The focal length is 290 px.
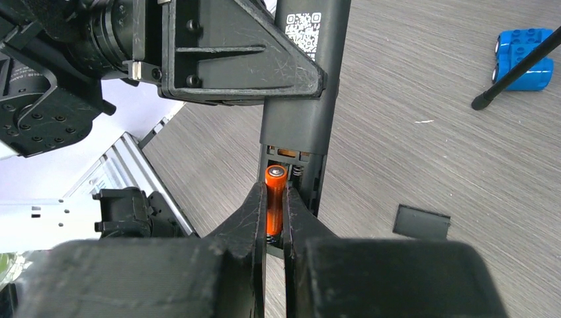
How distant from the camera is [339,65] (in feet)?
0.464

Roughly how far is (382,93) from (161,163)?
0.449m

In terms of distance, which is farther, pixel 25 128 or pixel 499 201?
pixel 499 201

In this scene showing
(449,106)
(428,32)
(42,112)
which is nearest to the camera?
(42,112)

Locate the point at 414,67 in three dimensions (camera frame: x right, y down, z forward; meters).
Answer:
(0.214, -0.150, 0.460)

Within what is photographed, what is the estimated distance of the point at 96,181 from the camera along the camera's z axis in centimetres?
64.9

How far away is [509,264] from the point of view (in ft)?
1.044

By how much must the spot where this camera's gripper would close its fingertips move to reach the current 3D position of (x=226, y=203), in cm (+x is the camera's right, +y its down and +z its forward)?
(-9.3, 5.7, 34.5)

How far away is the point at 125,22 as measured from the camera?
0.175m

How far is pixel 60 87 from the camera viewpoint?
0.650 feet

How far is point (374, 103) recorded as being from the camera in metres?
0.463

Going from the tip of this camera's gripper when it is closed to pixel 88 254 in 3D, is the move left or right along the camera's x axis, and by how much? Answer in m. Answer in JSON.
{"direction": "left", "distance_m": 0.020}

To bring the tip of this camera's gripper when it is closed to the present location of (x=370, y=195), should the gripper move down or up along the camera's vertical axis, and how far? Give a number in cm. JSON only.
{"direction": "down", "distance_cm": 3.3}

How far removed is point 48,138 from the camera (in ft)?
0.744

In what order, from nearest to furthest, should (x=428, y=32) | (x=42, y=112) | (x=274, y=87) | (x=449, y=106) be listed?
(x=274, y=87) → (x=42, y=112) → (x=449, y=106) → (x=428, y=32)

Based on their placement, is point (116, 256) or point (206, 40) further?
point (206, 40)

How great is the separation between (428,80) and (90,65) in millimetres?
440

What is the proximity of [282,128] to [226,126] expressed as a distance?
433 millimetres

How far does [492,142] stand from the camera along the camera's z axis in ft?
1.226

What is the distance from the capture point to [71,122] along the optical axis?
222 mm

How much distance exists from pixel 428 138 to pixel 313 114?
1.083 ft

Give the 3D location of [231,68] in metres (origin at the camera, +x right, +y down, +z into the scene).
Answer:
(-0.027, -0.049, 0.152)

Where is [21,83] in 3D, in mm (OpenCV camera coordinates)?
(-186, -54, 202)

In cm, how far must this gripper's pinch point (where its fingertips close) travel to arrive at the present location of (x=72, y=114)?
18.0

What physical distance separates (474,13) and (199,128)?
0.529m

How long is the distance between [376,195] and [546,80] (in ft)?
0.841

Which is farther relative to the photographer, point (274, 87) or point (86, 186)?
point (86, 186)
